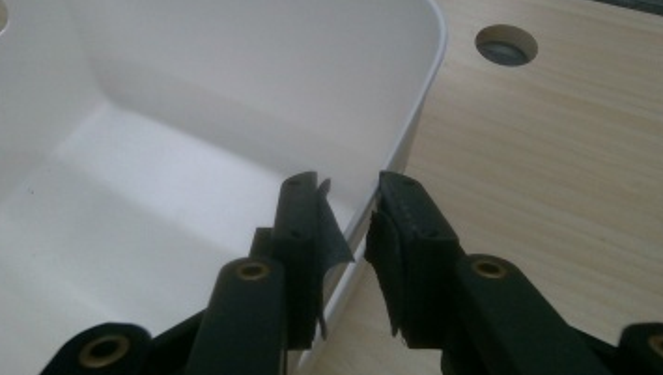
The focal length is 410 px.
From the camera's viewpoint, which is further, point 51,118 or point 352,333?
point 51,118

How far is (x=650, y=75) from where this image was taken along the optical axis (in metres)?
0.316

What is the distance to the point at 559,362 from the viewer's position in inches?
2.08

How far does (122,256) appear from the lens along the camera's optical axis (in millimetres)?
241

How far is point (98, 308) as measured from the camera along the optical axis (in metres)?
0.226

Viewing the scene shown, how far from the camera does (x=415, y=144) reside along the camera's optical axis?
29.1 cm

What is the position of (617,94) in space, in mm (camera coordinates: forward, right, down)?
(309, 211, -70)

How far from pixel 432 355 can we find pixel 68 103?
0.289 meters

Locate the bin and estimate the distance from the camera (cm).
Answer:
(150, 187), 26.5 cm

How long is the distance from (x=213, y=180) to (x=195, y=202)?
2.0 cm

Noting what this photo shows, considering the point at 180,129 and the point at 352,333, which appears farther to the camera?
the point at 180,129

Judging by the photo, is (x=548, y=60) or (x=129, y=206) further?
(x=548, y=60)

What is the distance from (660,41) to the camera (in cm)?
33.3

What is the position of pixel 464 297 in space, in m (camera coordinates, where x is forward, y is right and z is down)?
(0.068, 0.022, 0.018)

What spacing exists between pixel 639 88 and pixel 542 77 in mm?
68

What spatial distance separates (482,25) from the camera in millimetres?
347

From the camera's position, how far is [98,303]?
227 mm

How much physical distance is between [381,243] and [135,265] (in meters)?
0.199
